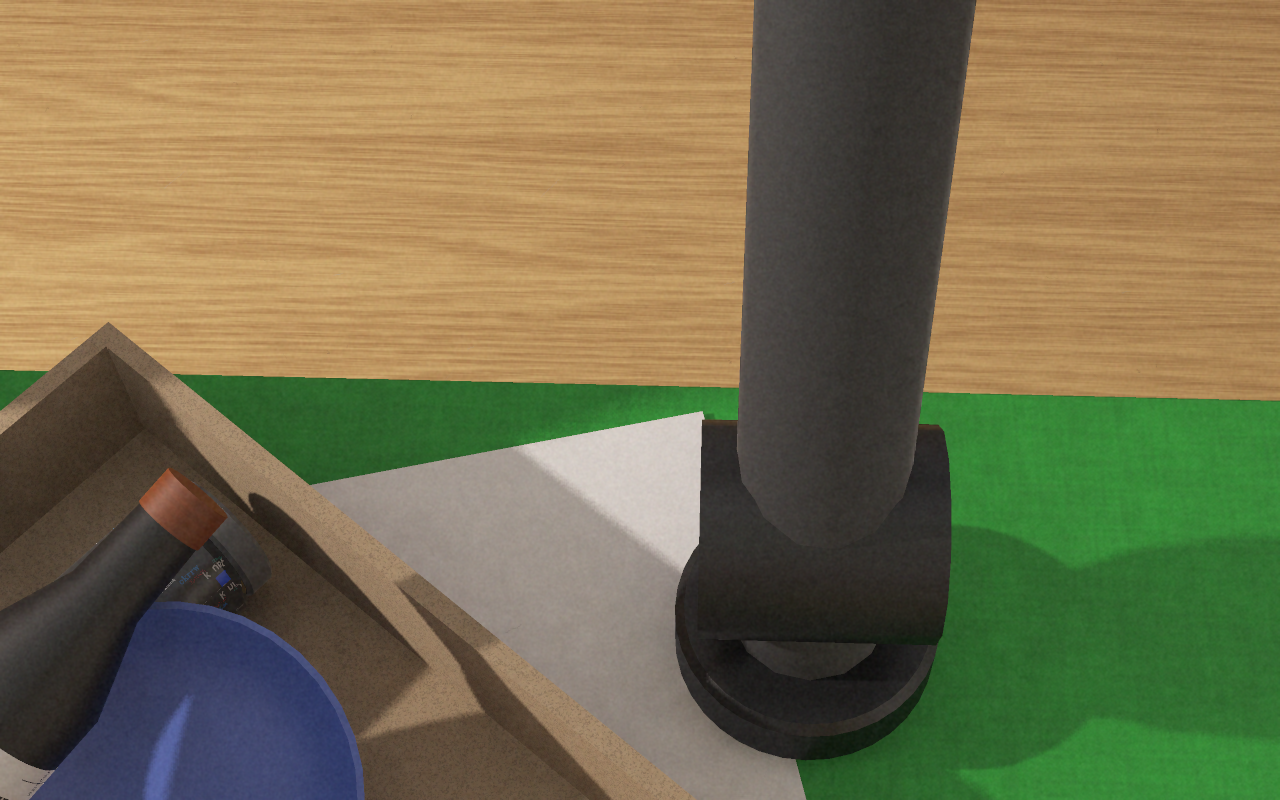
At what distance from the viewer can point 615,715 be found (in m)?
0.829

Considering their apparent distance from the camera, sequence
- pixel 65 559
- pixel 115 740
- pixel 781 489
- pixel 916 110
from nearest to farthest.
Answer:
pixel 916 110 < pixel 781 489 < pixel 115 740 < pixel 65 559

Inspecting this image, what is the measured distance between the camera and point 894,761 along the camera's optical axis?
0.818 metres

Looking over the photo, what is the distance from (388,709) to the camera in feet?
2.720

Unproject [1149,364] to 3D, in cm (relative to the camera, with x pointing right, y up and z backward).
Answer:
(45.0, 3.1, -165.2)

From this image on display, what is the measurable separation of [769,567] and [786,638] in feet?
0.148

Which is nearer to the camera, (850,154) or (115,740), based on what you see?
(850,154)

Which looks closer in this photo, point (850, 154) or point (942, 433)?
point (850, 154)

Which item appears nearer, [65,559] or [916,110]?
[916,110]

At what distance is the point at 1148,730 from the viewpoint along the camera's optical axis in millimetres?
823

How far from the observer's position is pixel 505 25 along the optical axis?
6.168 ft

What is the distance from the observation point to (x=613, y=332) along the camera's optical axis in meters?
1.681

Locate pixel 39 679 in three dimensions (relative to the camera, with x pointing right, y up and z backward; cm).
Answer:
(-22.5, -10.5, -70.0)

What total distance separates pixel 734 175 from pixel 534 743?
1.043 m

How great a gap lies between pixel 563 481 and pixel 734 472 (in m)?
0.186

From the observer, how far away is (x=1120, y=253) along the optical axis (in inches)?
67.58

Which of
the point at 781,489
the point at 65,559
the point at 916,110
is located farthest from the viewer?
the point at 65,559

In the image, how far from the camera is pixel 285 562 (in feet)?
2.850

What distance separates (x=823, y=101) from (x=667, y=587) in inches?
13.54

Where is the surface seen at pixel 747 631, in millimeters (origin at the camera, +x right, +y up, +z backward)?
(42, -91, -736)

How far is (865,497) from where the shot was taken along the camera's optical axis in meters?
0.696

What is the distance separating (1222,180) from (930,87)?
128.1cm

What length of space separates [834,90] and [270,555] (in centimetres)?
41.7
